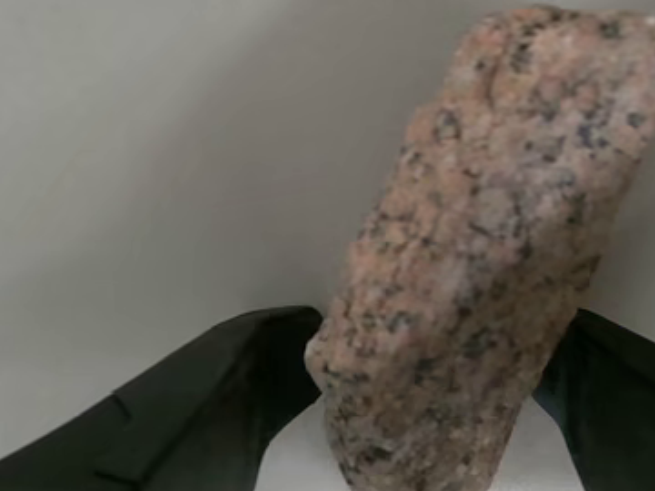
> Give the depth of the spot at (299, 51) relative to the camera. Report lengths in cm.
10.2
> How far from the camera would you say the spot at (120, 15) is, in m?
0.101
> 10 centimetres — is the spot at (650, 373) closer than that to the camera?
yes
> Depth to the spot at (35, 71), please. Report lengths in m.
0.102
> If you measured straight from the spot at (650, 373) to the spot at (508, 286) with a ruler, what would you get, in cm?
2.2
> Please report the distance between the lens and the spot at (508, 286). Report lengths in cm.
7.1
